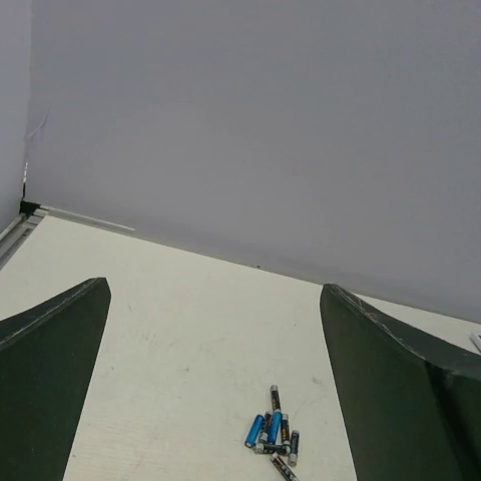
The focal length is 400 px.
If we only count the gripper's forward direction, how far is the blue battery @ x=252, y=438 from the fingertips?
Answer: Roughly 3.2 centimeters.
For alignment with the blue battery @ x=252, y=438, is a left correction of the hand required?
Answer: No.
